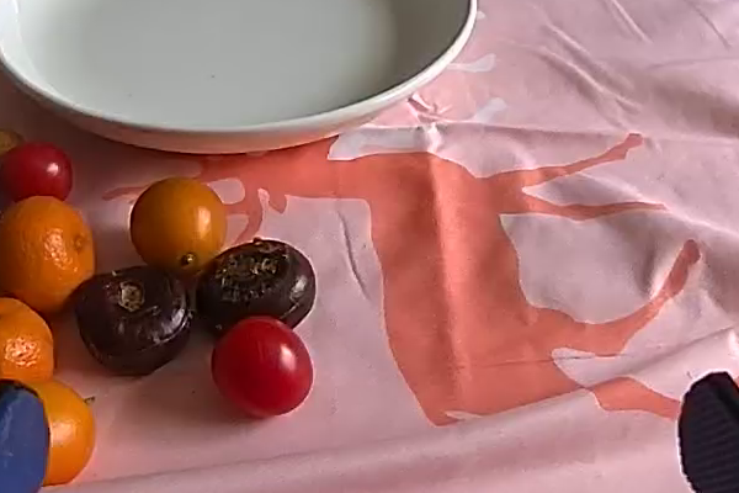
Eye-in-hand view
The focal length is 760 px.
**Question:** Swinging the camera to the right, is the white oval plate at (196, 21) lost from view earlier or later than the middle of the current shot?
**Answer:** earlier

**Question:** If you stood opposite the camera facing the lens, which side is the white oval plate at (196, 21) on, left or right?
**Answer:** right

